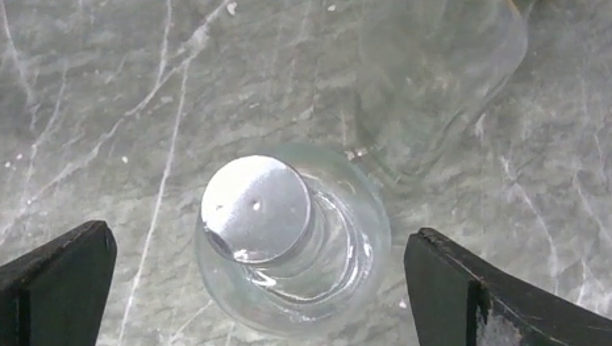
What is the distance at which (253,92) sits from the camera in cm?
42.2

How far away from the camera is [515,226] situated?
0.389 metres

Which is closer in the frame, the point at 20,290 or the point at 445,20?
the point at 20,290

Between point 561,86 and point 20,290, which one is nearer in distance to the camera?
point 20,290

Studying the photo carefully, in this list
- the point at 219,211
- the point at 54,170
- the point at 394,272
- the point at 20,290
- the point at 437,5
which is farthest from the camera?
the point at 54,170

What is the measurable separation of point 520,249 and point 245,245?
275mm

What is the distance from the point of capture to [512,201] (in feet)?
1.288

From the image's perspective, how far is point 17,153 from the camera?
42.7 centimetres

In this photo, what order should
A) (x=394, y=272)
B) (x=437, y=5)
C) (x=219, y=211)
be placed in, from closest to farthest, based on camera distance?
(x=219, y=211) → (x=437, y=5) → (x=394, y=272)

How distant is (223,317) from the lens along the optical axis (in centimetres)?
39.1

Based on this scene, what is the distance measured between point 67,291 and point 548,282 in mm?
339

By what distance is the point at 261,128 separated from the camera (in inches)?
16.38

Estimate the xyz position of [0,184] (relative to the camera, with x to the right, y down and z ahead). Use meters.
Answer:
(-0.232, 0.009, 0.422)

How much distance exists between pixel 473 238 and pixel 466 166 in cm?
5.0

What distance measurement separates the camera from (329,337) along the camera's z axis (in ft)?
1.254

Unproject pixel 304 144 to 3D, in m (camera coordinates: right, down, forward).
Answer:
(-0.001, -0.021, 0.411)

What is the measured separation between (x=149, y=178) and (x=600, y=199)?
1.028 feet

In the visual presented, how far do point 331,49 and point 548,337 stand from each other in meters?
0.368

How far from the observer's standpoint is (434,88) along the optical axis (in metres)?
0.226

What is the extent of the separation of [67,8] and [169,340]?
0.272 meters

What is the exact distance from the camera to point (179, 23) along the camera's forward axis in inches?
17.25

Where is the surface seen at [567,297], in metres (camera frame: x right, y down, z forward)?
(0.170, 0.081, 0.378)

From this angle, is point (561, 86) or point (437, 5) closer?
point (437, 5)
